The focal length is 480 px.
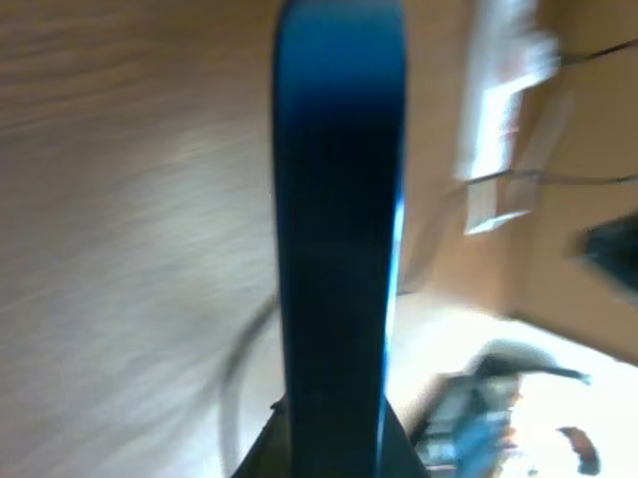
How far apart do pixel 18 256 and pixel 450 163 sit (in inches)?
15.76

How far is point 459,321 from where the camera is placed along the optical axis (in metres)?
0.677

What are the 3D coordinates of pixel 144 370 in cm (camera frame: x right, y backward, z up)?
(-8.4, -23.7, -6.4)

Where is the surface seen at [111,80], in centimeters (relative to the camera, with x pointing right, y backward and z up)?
(-7.9, -18.7, 6.0)

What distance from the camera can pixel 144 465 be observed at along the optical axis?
0.254 m

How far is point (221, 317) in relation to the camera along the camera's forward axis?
272mm

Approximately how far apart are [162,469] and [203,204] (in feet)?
0.488

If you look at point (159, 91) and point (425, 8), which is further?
point (425, 8)

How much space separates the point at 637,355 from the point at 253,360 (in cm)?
85.5

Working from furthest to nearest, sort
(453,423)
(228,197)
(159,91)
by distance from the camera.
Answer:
(453,423)
(228,197)
(159,91)

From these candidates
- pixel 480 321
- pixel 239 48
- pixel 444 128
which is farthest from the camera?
pixel 480 321

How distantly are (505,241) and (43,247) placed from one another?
71.0cm

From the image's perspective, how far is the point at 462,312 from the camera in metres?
0.672

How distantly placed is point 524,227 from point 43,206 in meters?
0.835

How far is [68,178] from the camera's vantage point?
0.605 ft

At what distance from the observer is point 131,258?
21.5 centimetres

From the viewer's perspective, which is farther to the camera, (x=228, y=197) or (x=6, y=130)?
(x=228, y=197)

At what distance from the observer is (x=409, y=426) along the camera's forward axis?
61.6cm

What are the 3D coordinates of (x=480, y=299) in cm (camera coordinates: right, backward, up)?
(25.4, -74.3, -9.5)

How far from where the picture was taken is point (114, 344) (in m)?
0.220

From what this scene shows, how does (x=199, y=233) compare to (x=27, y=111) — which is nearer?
(x=27, y=111)

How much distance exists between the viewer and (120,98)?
0.629 feet

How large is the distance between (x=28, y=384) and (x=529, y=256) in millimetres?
906
